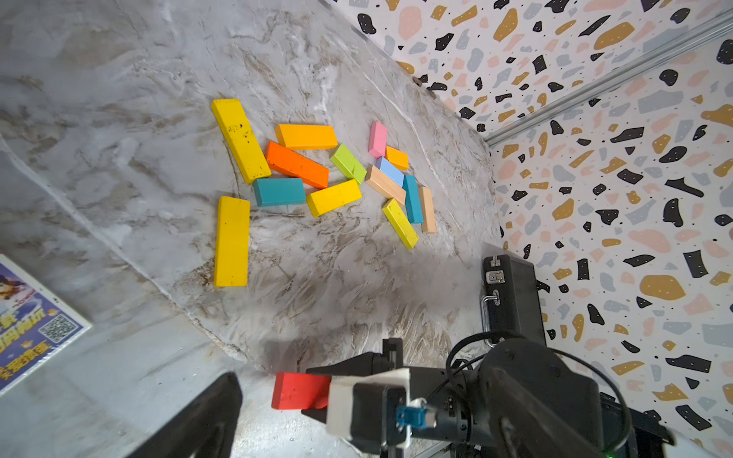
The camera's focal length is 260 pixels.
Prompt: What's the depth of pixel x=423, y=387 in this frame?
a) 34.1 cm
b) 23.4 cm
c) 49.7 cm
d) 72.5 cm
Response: b

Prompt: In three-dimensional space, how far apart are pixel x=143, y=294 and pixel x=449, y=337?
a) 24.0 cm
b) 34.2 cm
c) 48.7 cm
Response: c

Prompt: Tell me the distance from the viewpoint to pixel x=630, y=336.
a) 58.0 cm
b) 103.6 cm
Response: a

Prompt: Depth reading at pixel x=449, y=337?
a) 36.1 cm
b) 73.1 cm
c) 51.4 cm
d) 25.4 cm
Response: c

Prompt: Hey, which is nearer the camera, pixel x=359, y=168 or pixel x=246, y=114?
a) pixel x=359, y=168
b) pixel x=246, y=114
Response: b

